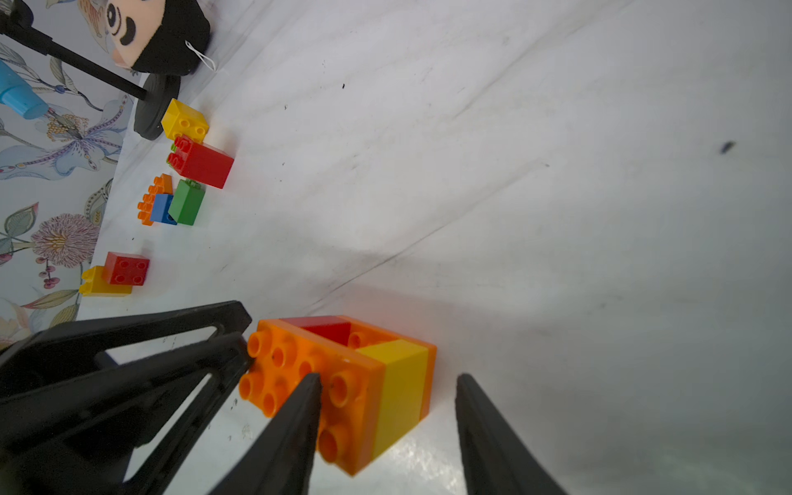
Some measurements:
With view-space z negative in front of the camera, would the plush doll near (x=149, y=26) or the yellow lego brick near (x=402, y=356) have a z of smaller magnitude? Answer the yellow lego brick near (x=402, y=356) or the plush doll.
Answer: the yellow lego brick
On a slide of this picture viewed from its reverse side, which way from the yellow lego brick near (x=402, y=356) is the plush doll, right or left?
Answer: right
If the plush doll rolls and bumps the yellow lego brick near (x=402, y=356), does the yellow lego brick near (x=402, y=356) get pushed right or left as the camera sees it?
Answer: right
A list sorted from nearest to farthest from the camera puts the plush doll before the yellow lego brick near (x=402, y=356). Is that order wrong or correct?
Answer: wrong
